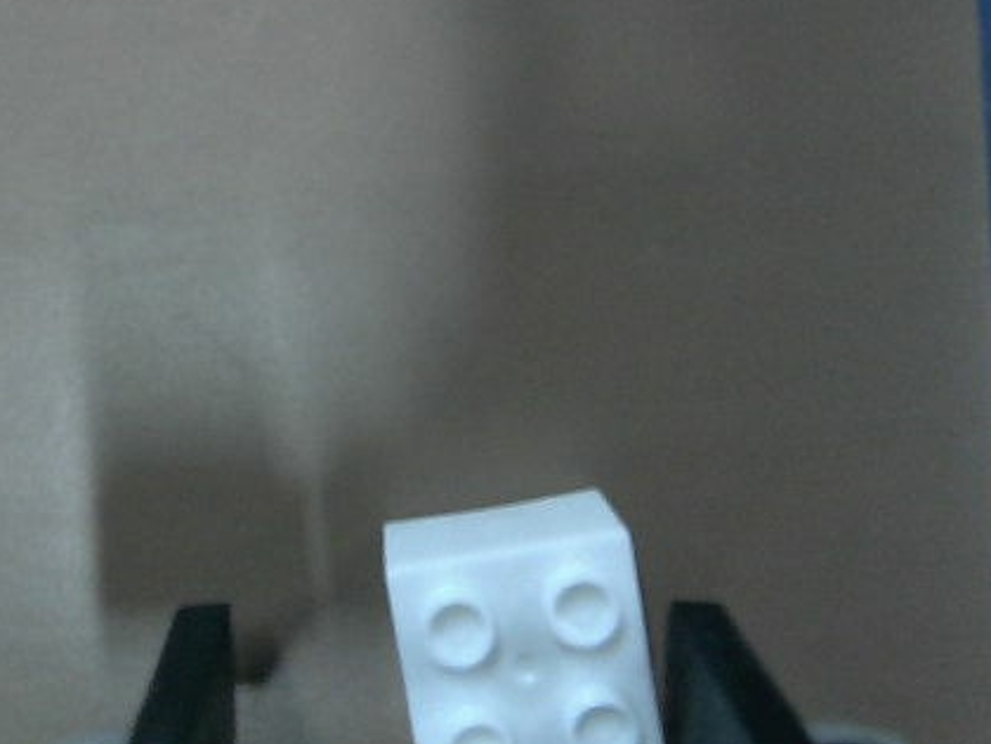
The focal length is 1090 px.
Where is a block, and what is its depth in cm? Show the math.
Pixel: (517, 596)
Opposite edges: (402, 665), (644, 625)
Size in the image = sqrt((644 - 402)**2 + (665 - 625)**2) = 245 px
Real size ~ 3.3 cm
Depth = focal length * real size / size in the image = 1090 * 3.3 / 245 = 14.7 cm
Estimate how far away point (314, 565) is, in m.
0.17
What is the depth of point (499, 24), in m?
0.16
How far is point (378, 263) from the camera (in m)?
0.17
